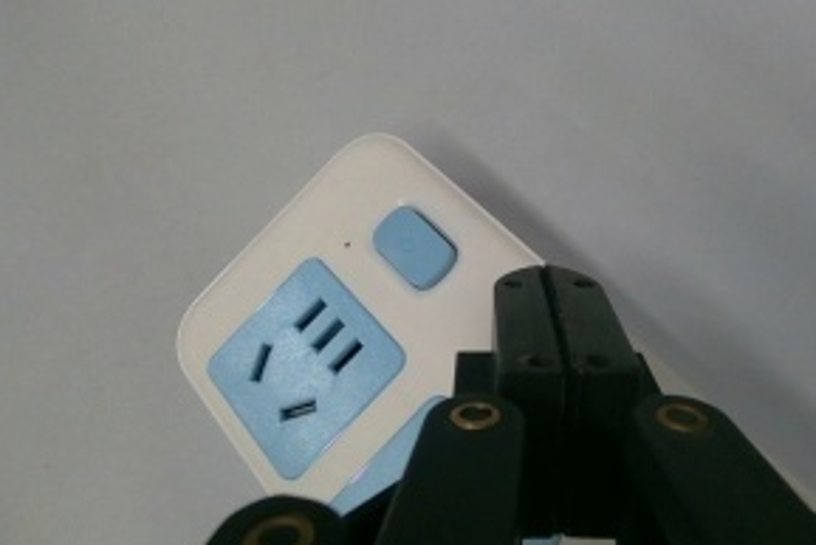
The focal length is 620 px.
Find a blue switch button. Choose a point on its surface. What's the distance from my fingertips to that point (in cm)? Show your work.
Where the fingertips would meet: at (527, 306), depth ≈ 11.2 cm
Blue switch button: at (413, 247), depth ≈ 12.5 cm
Forward = object depth - fingertip depth = 12.5 - 11.2 = 1.3 cm
Right of the fingertips ≈ -2.2 cm
Down from the fingertips ≈ -1.1 cm
Total distance = √(forward² + right² + down²) = √(1.3² + (-2.2)² + (-1.1)²) = 2.8 cm
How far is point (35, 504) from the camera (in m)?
0.169
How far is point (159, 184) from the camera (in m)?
0.190
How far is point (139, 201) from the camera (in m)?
0.190
